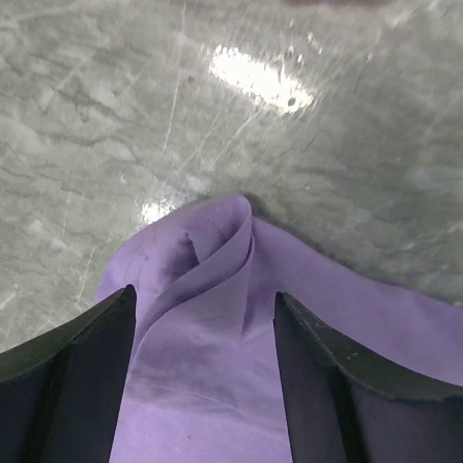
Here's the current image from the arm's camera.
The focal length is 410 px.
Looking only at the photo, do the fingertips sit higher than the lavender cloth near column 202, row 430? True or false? True
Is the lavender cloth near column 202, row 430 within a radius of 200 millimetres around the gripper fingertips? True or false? True
